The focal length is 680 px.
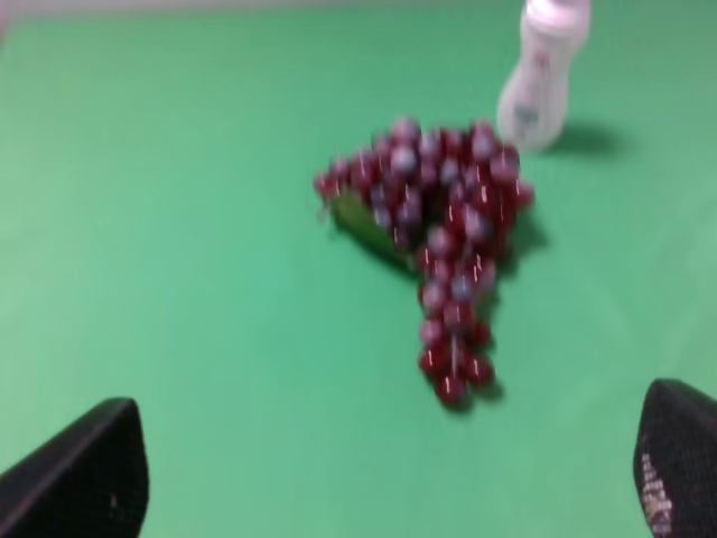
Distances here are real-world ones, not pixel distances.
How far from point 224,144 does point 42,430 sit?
0.228 metres

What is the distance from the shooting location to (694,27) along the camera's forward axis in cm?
59.8

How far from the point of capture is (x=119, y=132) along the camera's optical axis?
0.486m

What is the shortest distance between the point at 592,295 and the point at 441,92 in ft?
0.681

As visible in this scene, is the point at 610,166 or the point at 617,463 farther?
the point at 610,166

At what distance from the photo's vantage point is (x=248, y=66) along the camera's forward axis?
540mm

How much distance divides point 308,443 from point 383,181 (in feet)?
0.517

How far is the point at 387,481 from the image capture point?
0.324 m

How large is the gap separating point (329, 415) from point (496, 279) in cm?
13.3

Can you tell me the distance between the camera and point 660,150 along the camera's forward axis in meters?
0.486

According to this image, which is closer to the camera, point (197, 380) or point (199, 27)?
point (197, 380)

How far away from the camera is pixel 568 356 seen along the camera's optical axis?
1.220ft

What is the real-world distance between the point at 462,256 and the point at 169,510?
20.2 cm

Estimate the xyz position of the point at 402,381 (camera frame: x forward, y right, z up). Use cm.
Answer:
(36.0, 2.4, -6.1)

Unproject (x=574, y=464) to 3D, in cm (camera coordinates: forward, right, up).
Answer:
(33.1, 10.4, -9.6)

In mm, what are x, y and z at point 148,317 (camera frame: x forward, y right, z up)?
(385, -118, -29)

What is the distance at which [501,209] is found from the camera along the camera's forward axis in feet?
1.282

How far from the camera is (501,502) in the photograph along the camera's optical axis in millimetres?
318

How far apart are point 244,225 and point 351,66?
0.609ft

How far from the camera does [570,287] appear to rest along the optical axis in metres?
0.404
